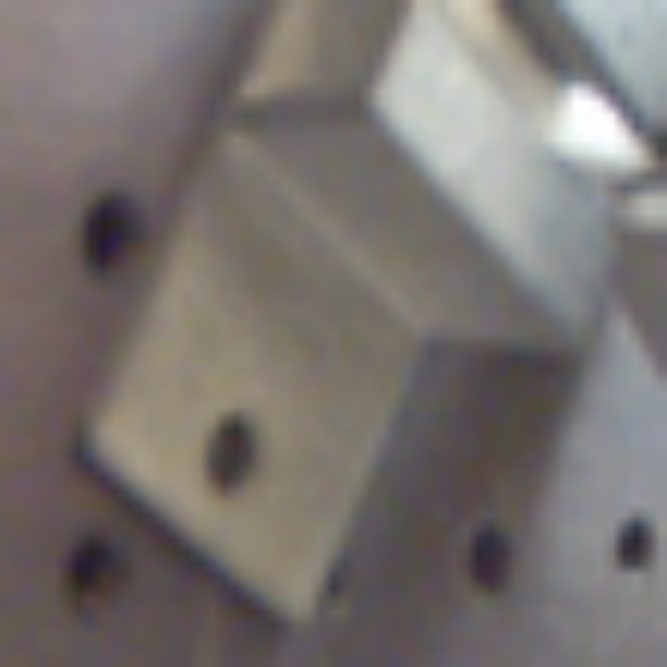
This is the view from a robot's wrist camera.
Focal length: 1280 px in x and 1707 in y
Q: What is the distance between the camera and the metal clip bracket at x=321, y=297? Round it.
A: 5 in.
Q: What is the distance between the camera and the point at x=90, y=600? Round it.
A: 5 in.
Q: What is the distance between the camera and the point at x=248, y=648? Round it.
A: 5 in.
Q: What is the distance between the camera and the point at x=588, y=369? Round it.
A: 6 in.
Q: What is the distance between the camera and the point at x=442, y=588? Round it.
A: 6 in.
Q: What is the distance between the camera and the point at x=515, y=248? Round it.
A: 4 in.
